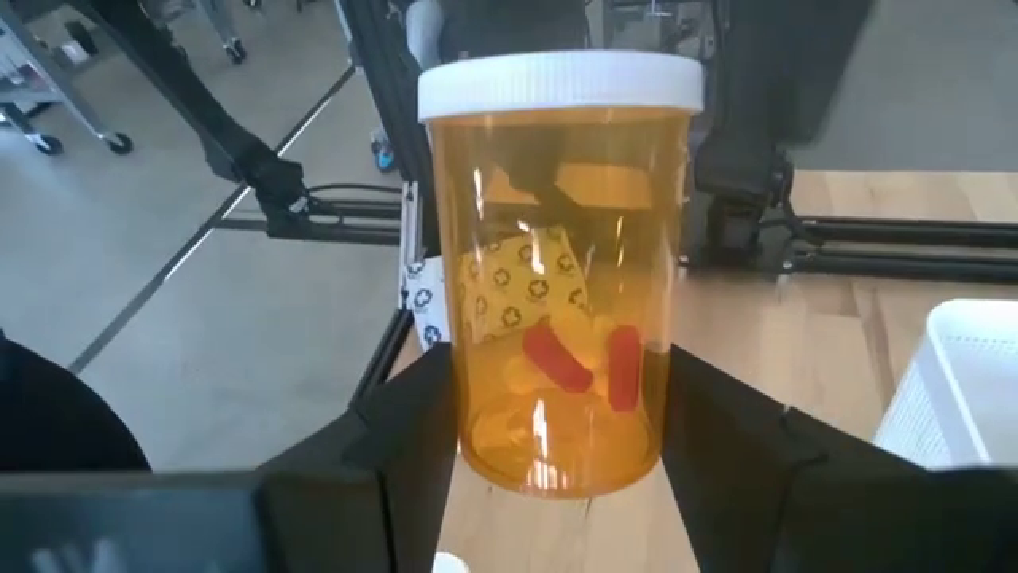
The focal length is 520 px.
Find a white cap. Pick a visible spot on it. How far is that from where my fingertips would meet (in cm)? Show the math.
Where the fingertips would meet: at (559, 374), depth: about 10.9 cm
White cap: at (584, 78), depth: about 7.1 cm
Ahead = object depth - fingertip depth = 7.1 - 10.9 = -3.8 cm
Right of the fingertips: about 0.0 cm
Down from the fingertips: about -4.7 cm
Total distance = sqrt(ahead^2 + right^2 + down^2) = sqrt((-3.8)^2 + 0.0^2 + (-4.7)^2) = 6.0 cm
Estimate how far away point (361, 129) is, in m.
2.681
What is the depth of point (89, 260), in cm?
224.8
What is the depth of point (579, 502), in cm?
43.2
